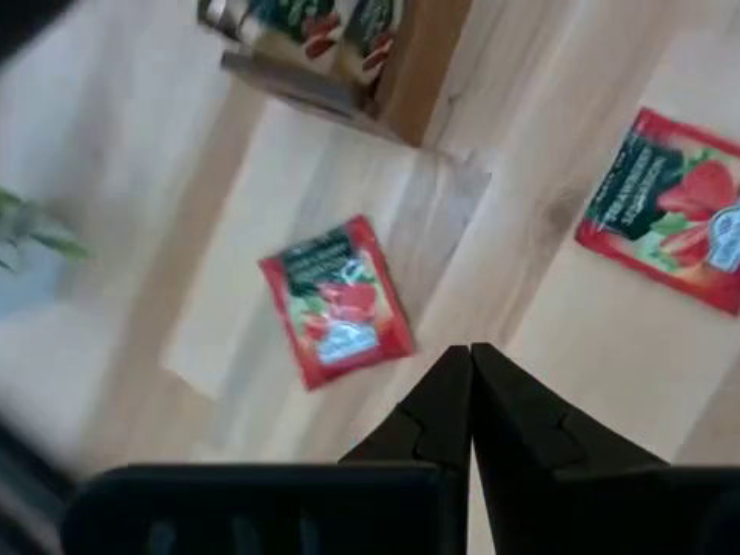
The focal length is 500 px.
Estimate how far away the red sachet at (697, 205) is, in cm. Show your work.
Physical size ≈ 6.3 cm
Endpoints: (662, 281), (727, 143)
Apparent size = √((727 − 662)² + (281 − 143)²) = 153 px
Distance from the camera = focal length × physical size ÷ apparent size = 500 × 6.3 ÷ 153 = 20.6 cm
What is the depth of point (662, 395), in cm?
22.0
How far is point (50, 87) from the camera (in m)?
0.316
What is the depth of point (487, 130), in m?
0.237
